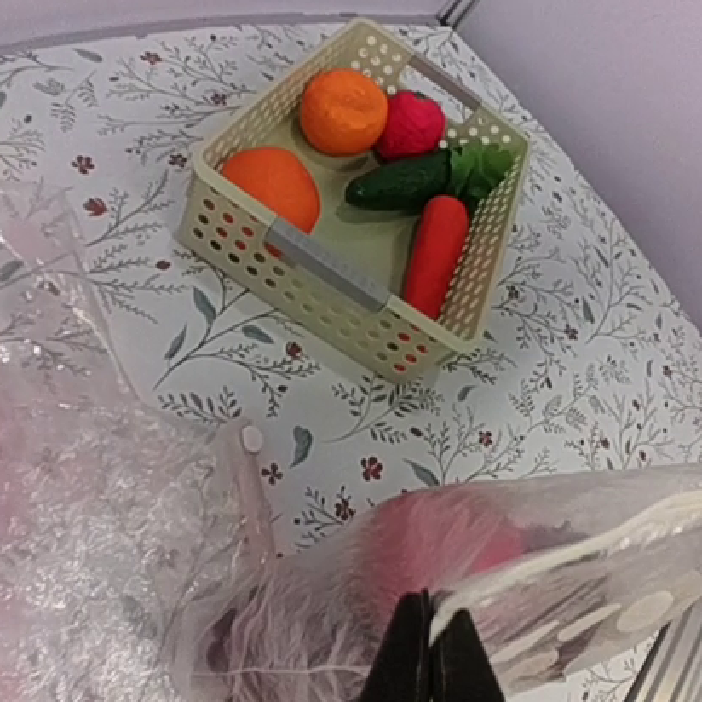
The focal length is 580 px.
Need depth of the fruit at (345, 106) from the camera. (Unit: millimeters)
Roughly 452 mm.

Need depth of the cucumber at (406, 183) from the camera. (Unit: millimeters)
Roughly 472 mm.

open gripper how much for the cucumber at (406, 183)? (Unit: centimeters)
Roughly 4.5 cm.

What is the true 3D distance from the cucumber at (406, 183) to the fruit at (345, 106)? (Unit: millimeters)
Roughly 82 mm.

